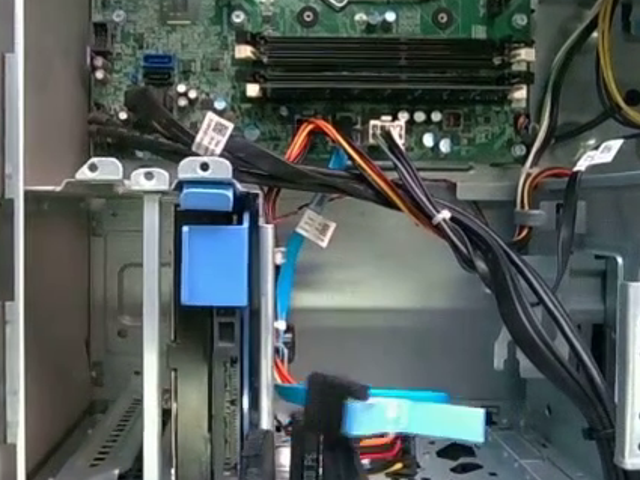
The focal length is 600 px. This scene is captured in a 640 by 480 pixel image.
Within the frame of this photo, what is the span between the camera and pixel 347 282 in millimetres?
354

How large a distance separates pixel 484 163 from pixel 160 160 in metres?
0.184

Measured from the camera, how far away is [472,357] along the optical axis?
363 mm

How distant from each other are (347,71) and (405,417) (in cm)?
22.6

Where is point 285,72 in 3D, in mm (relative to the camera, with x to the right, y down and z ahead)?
(-19, -90, 319)

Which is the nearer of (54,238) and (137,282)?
(54,238)

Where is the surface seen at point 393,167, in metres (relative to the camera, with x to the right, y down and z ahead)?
(0.037, -0.036, 0.303)

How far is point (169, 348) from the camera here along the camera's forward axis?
195 mm

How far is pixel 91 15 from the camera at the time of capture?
315 millimetres

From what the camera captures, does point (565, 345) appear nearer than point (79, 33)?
Yes

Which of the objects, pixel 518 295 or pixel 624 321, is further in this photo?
pixel 518 295

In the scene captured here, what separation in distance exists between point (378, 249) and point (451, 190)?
5.3cm

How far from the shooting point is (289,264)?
11.49 inches

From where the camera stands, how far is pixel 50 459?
0.246 metres

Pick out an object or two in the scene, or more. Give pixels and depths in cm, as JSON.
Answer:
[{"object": "disk", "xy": [216, 265], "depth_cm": 19.0}]

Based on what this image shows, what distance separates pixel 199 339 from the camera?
196 mm

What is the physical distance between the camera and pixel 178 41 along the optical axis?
0.320 meters

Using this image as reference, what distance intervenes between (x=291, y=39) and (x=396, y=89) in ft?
0.209
